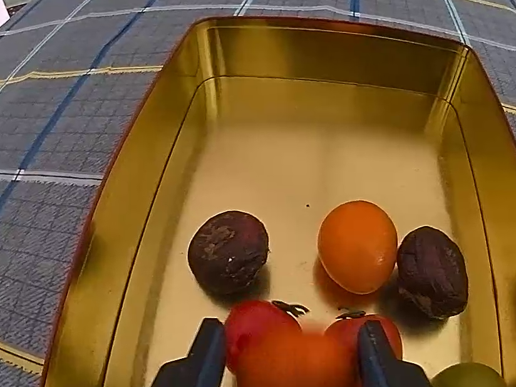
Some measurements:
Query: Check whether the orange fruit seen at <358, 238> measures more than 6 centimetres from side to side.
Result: no
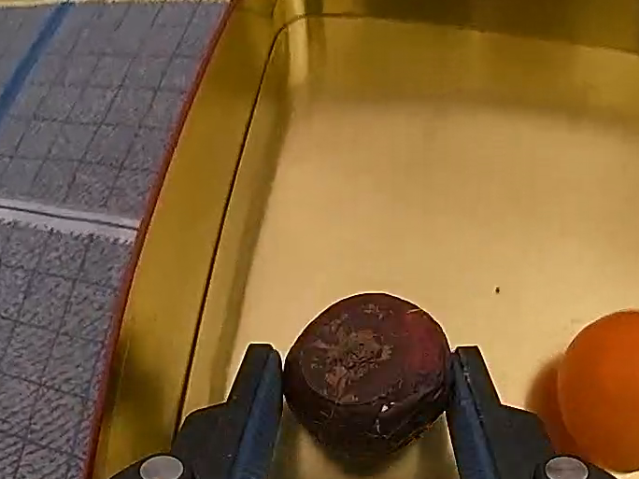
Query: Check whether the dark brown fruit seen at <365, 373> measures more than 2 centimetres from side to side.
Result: yes
